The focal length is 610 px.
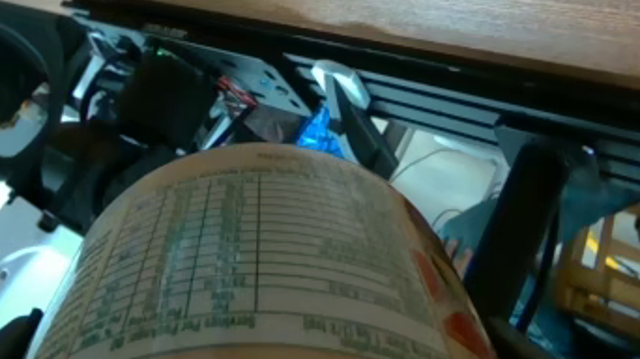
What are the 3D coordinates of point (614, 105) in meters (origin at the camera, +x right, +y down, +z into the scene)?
(0.125, -0.032, 0.268)

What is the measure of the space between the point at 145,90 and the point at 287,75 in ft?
0.32

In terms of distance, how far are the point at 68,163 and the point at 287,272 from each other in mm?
323

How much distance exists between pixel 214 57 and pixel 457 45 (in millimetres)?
165

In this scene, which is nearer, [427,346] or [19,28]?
[427,346]

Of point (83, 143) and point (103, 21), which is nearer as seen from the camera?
point (83, 143)

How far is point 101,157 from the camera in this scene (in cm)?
35.4

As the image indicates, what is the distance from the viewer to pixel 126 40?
439mm

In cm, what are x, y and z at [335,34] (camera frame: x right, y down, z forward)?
(0.8, -8.2, 34.0)

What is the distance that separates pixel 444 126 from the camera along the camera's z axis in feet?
1.15

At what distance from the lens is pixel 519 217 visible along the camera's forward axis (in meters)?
0.30

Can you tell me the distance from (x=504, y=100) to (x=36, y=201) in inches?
10.99

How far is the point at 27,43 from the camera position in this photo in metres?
1.41

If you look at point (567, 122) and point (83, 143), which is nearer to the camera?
point (567, 122)

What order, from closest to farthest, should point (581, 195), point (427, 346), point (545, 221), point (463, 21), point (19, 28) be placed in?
point (427, 346), point (463, 21), point (545, 221), point (581, 195), point (19, 28)

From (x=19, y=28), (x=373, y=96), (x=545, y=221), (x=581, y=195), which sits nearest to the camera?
(x=545, y=221)

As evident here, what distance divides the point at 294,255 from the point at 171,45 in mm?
359

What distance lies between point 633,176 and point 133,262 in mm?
283

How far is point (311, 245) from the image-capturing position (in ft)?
0.24

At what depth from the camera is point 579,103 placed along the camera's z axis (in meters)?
0.28

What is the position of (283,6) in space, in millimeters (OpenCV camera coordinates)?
(-21, -99, 340)

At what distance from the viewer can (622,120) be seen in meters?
0.27

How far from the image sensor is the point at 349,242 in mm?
77
